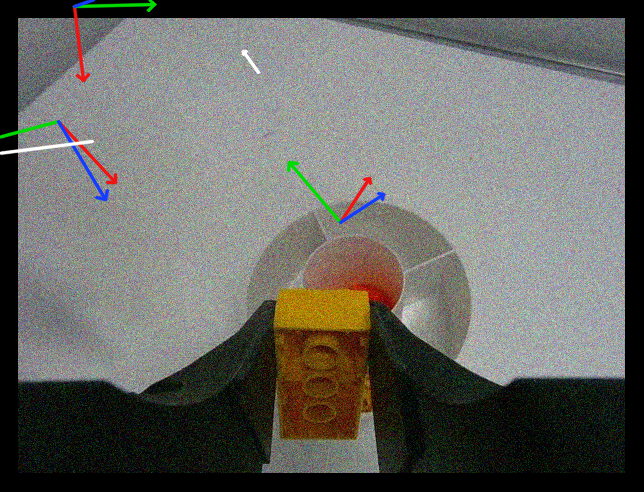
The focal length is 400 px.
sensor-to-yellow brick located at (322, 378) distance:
140 millimeters
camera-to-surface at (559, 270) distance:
343 millimeters
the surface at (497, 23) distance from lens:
510 millimeters
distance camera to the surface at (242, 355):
92 millimeters
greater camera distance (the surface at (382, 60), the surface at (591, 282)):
The surface at (382, 60)
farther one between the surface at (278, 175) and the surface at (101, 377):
The surface at (278, 175)
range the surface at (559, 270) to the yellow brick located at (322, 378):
292 millimeters
